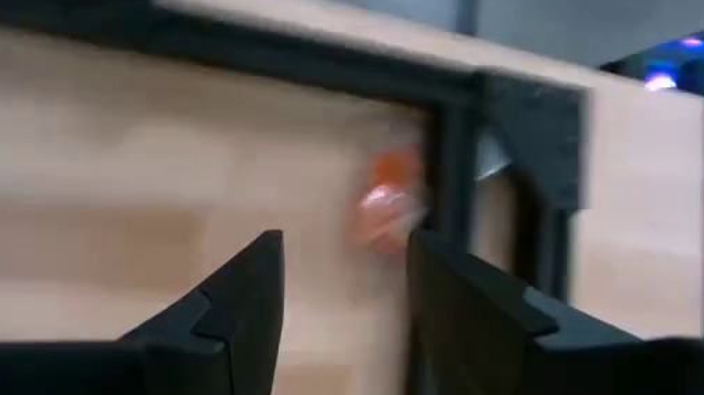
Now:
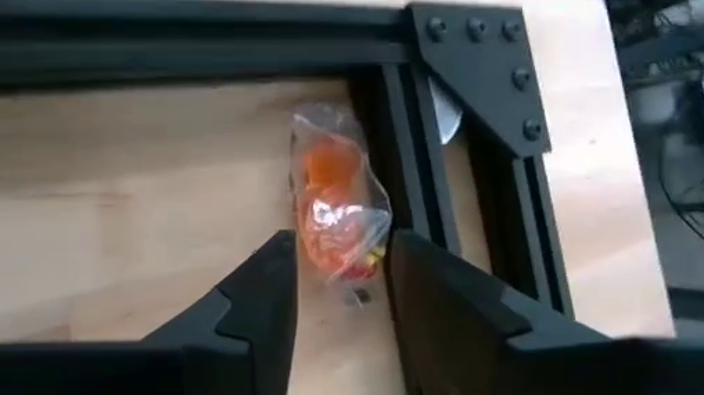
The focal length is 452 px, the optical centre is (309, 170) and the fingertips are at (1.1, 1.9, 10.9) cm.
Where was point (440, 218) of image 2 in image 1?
[464, 228]
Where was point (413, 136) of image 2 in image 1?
[459, 164]
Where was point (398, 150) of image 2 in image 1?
[443, 171]
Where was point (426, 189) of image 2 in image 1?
[458, 206]
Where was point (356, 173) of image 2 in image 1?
[412, 179]
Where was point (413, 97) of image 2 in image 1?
[470, 136]
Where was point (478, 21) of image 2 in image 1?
[540, 93]
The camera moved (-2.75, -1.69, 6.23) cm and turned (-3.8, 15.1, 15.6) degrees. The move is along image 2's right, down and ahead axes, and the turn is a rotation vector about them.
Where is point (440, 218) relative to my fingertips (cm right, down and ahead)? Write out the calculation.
Match in image 1: (464, 228)
Lens distortion: small
Without the rotation = (464, 228) rotated by (3.8, -15.1, -15.6) degrees = (345, 170)
Parallax in x = 345 − 440 = -95 px
Pixels from centre = 345 − 309 = 36 px
Depth = (focal length × move right − pixels from centre × move ahead) / parallax = (452 × (-2.75) − 36 × 6.23) / (-95) = (-1243 − 224.28) / (-95) = -1467.28 / (-95) = 15.4 cm
Right of the camera = (x − centre x) × depth / focal length = (440 − 309) × 15.4 / 452 = 4.5 cm
Down from the camera = (y − centre y) × depth / focal length = (218 − 170) × 15.4 / 452 = 1.6 cm
Offset = (right, down, depth) − fingertips = (4.5, 1.6, 15.4) − (1.1, 1.9, 10.9) = (3.4, -0.3, 4.5) cm
Between the fingers? no
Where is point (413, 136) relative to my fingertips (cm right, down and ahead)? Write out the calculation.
Match in image 1: (459, 164)
Lens distortion: small
Without the rotation = (459, 164) rotated by (3.8, -15.1, -15.6) degrees = (326, 112)
Parallax in x = 326 − 413 = -87 px
Pixels from centre = 326 − 309 = 17 px
Depth = (focal length × move right − pixels from centre × move ahead) / parallax = (452 × (-2.75) − 17 × 6.23) / (-87) = (-1243 − 105.91) / (-87) = -1348.91 / (-87) = 15.5 cm
Right of the camera = (x − centre x) × depth / focal length = (413 − 309) × 15.5 / 452 = 3.6 cm
Down from the camera = (y − centre y) × depth / focal length = (136 − 170) × 15.5 / 452 = -1.2 cm
Offset = (right, down, depth) − fingertips = (3.6, -1.2, 15.5) − (1.1, 1.9, 10.9) = (2.5, -3.1, 4.6) cm
Between the fingers? no
